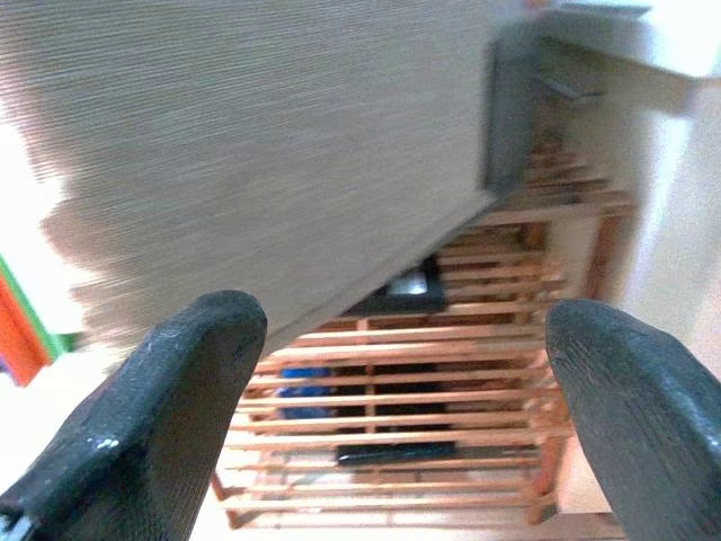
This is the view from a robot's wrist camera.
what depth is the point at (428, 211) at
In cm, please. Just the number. 39.9
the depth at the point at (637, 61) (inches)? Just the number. 17.5
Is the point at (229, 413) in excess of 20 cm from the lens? no
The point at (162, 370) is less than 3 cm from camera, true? no
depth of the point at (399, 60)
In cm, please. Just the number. 32.4
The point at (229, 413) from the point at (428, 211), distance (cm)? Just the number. 33.0
